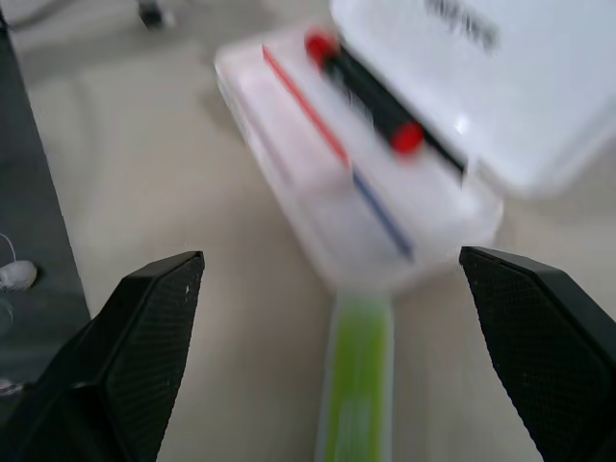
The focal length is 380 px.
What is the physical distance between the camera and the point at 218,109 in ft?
0.89

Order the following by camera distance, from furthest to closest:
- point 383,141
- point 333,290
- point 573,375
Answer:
point 383,141, point 333,290, point 573,375

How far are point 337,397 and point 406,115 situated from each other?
0.16 meters

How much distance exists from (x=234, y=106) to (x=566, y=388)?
24.5 centimetres

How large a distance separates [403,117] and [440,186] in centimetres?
4.4

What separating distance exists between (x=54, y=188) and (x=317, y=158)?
17.2cm

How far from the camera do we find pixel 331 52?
262 millimetres

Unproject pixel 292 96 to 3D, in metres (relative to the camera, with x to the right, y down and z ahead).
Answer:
(-0.008, -0.093, 0.262)

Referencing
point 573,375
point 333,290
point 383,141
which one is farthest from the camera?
point 383,141

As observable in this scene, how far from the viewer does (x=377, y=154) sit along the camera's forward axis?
0.753 ft

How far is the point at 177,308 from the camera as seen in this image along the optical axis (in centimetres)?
8.2

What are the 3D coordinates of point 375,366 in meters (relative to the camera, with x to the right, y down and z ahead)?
(0.031, 0.057, 0.161)

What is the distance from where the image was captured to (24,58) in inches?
13.34

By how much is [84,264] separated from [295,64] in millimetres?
199

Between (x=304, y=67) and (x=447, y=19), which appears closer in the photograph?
(x=447, y=19)

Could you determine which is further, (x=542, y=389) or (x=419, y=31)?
(x=419, y=31)

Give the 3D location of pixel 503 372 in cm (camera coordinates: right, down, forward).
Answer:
(4.3, 3.0, 8.0)

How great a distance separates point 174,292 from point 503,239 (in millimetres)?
167

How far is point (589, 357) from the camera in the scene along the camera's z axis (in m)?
0.06

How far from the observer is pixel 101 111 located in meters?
0.28

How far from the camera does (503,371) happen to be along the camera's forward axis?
0.08m

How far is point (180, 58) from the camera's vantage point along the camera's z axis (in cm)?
31.0
